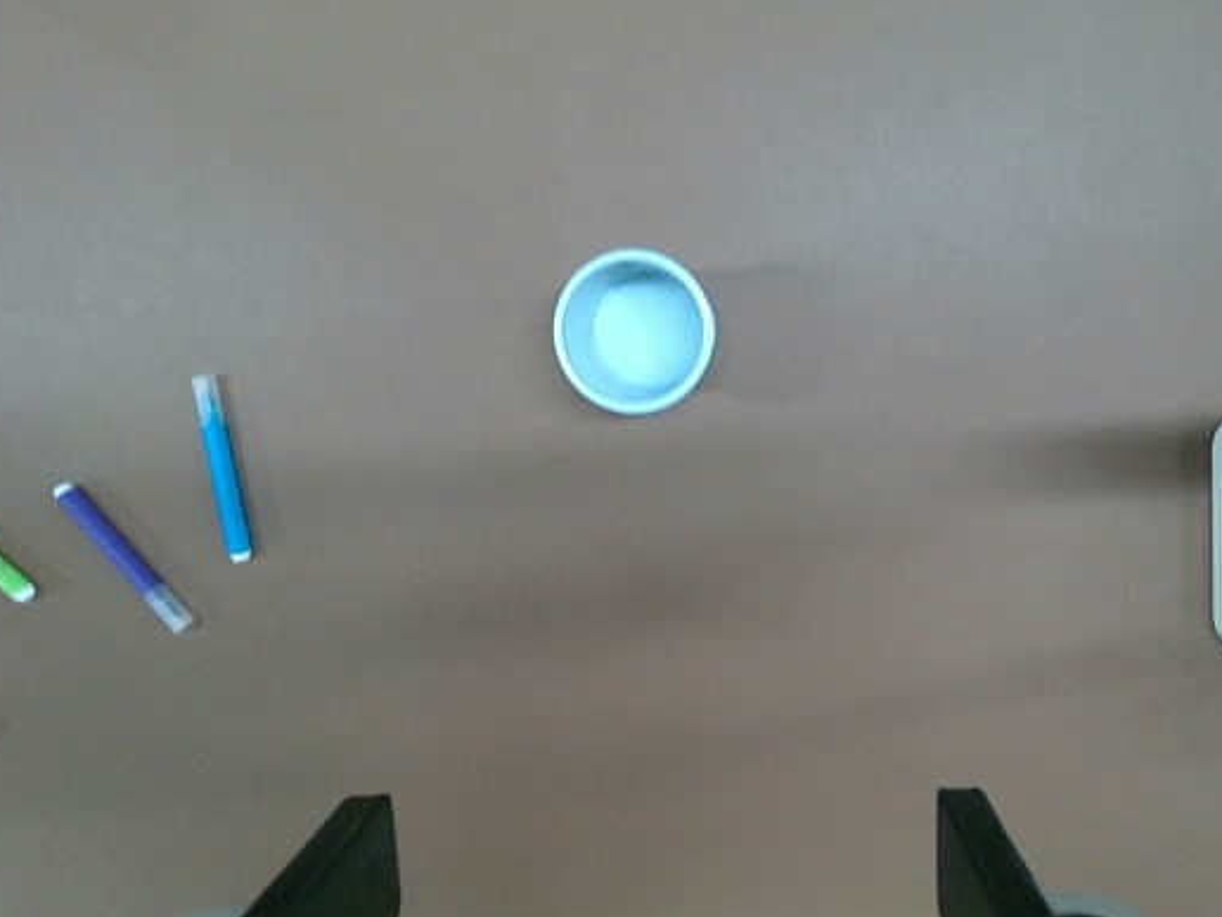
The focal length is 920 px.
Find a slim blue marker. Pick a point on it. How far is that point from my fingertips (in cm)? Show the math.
Where the fingertips would meet: pixel (667, 806), depth ≈ 16.4 cm
Slim blue marker: pixel (72, 498), depth ≈ 65.0 cm
Forward = object depth - fingertip depth = 65.0 - 16.4 = 48.6 cm
Right of the fingertips ≈ -45.8 cm
Down from the fingertips ≈ -4.1 cm
Distance = √(forward² + right² + down²) = √(48.6² + (-45.8)² + (-4.1)²) = 66.9 cm
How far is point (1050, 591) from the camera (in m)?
0.617
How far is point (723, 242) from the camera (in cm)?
59.2
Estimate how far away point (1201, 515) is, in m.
0.600
